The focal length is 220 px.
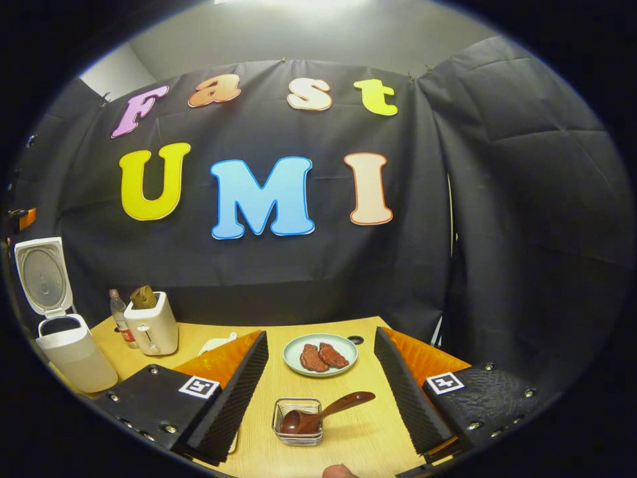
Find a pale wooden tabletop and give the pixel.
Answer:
[357,438]

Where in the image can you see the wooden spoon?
(324,412)

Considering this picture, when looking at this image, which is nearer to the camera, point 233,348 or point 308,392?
point 233,348

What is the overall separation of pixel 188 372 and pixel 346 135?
884mm

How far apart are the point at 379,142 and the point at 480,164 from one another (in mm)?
419

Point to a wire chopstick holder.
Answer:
[301,440]

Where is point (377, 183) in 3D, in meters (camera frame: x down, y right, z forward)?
(-0.240, 0.226, 0.768)

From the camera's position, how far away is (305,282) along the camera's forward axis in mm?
740

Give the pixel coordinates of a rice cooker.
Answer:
(66, 342)

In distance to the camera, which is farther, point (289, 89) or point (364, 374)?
point (289, 89)

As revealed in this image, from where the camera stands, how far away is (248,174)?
689mm

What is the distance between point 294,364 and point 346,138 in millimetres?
889

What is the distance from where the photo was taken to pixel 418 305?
80.0 centimetres

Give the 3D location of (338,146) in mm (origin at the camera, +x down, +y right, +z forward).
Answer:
(-402, 78, 745)

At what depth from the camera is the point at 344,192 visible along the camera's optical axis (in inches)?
29.66

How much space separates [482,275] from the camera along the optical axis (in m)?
0.571

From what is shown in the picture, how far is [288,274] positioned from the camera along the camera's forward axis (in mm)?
730

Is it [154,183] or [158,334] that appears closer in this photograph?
[158,334]

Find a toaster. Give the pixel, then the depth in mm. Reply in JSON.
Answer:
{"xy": [154, 326], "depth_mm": 414}

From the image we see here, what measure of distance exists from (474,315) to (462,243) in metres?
0.308

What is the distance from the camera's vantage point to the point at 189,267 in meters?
0.659

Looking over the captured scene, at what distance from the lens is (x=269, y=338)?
619 millimetres
